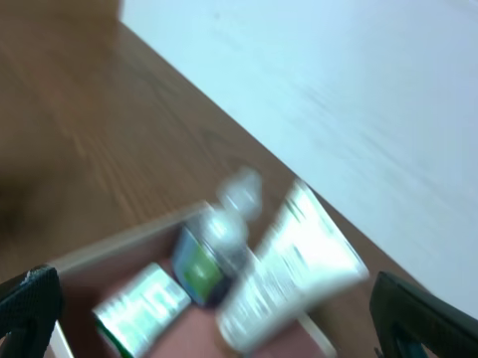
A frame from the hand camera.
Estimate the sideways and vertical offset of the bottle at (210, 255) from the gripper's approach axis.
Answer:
left 0.002 m; down 0.131 m
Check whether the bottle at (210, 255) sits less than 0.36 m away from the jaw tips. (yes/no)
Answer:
yes
